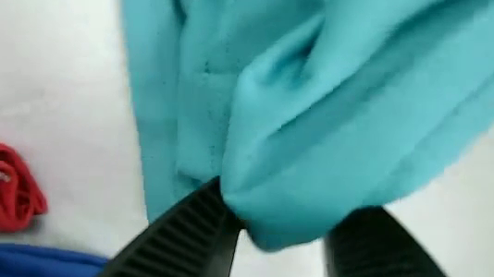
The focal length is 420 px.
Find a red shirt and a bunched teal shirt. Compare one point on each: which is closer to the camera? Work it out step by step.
Red shirt: at (7, 190), depth ≈ 14.1 cm
Bunched teal shirt: at (356, 60), depth ≈ 12.0 cm
Compare the depths: 12.0 < 14.1
Answer: bunched teal shirt
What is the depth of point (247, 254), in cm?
16.8
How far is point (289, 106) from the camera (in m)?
0.118
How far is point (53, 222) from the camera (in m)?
0.169
